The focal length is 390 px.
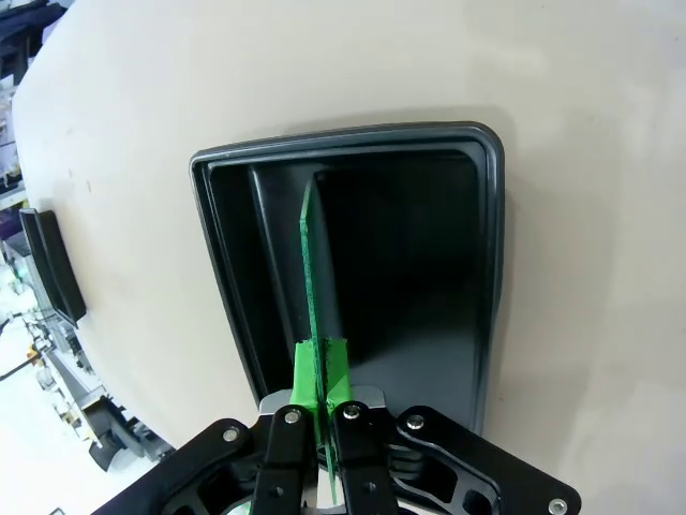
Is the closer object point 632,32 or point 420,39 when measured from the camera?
point 632,32

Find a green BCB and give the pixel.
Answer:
(311, 274)

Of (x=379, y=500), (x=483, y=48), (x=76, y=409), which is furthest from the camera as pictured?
(x=76, y=409)

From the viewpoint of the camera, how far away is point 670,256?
101 mm

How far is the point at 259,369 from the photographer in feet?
0.700

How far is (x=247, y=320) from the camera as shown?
200 mm

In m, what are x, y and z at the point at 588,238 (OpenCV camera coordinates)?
(0.086, -0.010, 0.117)

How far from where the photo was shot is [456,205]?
0.138 metres

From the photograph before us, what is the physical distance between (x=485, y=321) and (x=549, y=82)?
8.3 centimetres

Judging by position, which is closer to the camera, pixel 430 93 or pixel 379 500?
pixel 379 500

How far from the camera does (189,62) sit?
0.611ft

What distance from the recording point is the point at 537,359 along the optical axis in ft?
0.482

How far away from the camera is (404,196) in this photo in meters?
0.148

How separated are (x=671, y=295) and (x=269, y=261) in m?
0.188

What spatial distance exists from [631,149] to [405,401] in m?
0.158

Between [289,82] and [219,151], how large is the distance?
0.044 meters

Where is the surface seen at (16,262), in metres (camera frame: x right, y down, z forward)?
(-1.939, -0.024, 1.719)

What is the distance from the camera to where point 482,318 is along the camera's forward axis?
4.87 inches
